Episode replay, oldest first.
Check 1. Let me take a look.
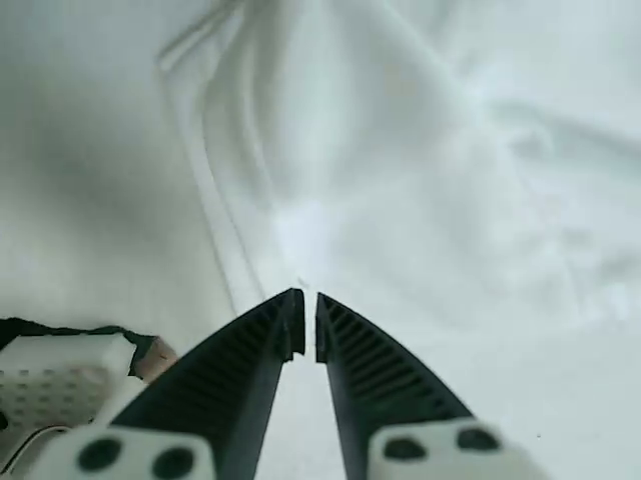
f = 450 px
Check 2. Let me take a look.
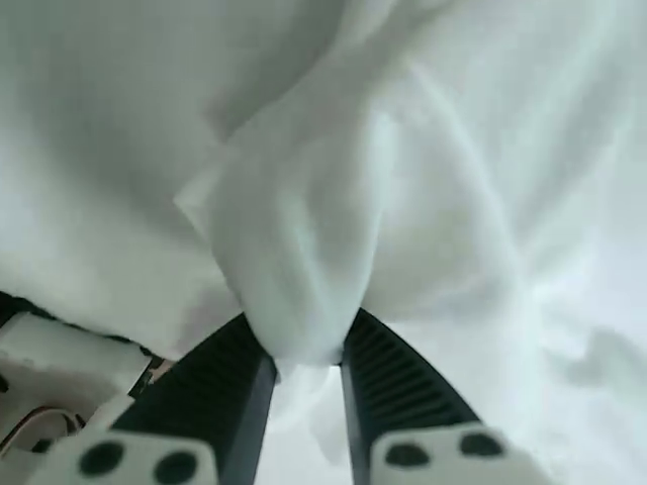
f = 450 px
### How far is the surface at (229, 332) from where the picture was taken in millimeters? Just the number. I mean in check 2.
111

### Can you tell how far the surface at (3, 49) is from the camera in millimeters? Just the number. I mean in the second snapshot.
97

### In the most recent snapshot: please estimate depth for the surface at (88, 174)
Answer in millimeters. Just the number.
117

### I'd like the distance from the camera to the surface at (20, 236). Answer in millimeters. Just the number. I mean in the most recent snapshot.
136

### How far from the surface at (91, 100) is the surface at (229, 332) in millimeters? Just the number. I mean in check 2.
61

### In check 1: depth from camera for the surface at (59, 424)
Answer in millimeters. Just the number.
185

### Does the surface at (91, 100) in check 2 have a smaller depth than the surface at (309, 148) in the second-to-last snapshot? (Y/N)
Y

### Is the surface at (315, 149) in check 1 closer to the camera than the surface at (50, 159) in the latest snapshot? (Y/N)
N

